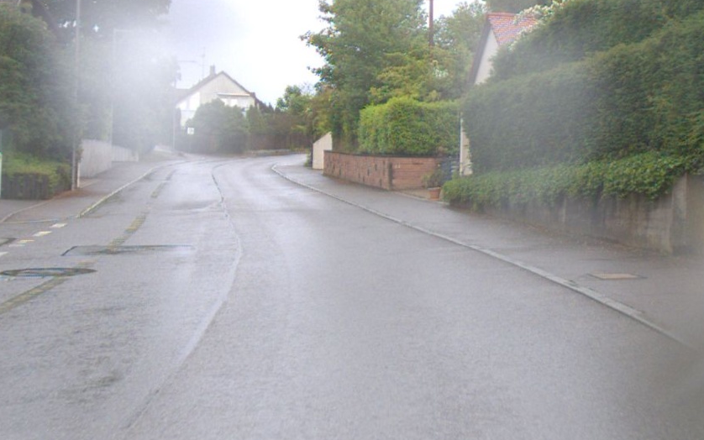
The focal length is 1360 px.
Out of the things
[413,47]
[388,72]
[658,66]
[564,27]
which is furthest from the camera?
[413,47]

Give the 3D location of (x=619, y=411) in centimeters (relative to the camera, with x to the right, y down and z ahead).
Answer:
(156, 107, 788)

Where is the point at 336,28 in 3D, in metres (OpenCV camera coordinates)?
(-0.73, -8.61, 63.86)

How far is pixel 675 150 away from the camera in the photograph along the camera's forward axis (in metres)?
21.8

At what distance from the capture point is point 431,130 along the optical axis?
52.2 metres

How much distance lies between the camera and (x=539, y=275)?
1662 cm

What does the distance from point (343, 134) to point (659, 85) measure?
176 ft

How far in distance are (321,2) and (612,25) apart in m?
47.5

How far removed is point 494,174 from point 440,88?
24.0 m

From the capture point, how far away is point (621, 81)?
24.3 m

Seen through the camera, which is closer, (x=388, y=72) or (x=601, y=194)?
(x=601, y=194)

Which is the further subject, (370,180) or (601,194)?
(370,180)

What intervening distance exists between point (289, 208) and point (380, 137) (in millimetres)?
19051

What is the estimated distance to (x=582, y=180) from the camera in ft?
81.5

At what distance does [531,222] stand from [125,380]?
19745mm

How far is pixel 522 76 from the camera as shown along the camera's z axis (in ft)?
105

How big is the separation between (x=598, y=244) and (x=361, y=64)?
42978 mm

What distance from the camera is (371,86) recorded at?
2553 inches

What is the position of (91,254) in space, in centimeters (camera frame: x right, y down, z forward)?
(-416, 52, 2232)

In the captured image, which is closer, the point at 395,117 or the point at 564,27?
the point at 564,27

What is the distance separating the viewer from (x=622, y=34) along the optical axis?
27719 mm

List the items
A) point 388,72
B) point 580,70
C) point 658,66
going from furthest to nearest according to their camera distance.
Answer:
point 388,72
point 580,70
point 658,66

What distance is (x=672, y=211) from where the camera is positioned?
802 inches
